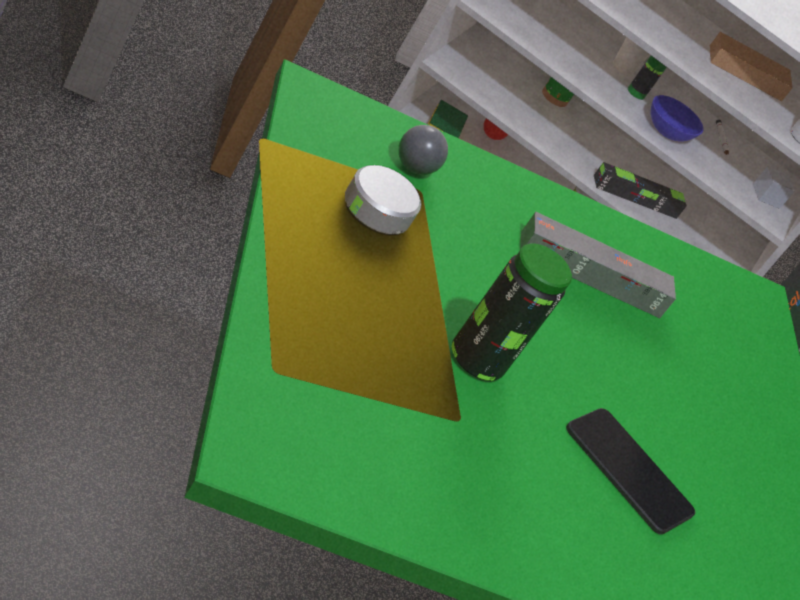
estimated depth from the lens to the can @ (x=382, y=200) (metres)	1.8
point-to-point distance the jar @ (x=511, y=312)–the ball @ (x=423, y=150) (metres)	0.3
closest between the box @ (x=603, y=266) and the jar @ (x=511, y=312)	jar
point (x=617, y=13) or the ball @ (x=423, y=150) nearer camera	ball @ (x=423, y=150)
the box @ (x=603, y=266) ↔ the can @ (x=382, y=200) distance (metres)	0.3
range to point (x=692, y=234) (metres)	3.3
